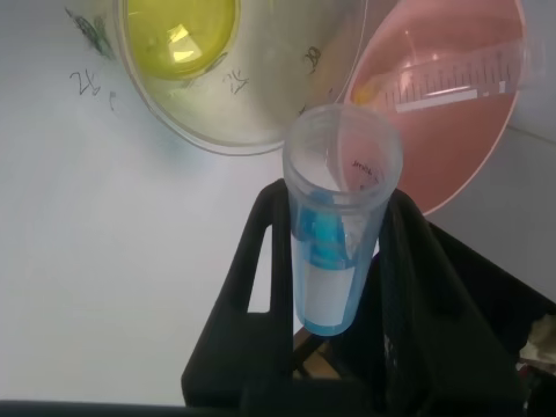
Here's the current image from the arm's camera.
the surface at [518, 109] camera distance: 0.360 m
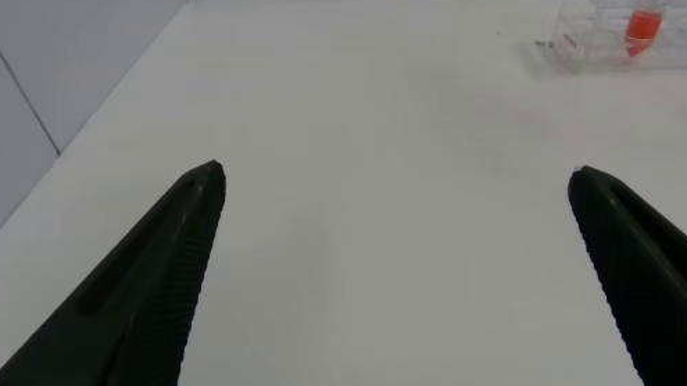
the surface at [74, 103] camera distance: 0.400 m
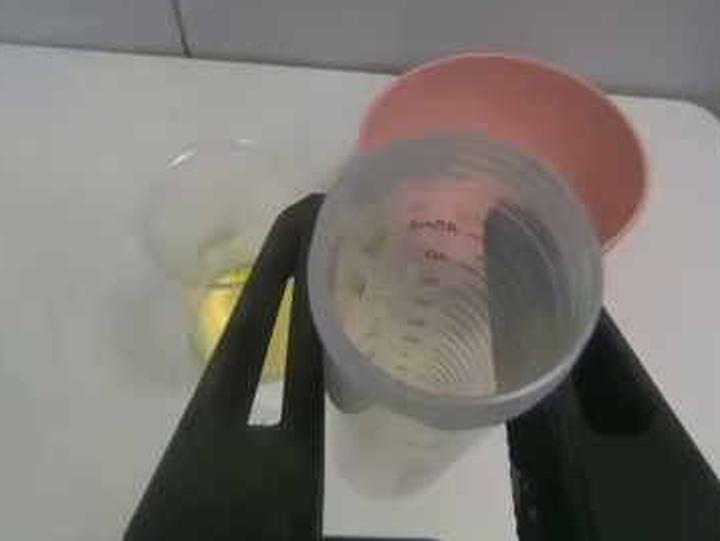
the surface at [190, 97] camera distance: 0.456 m
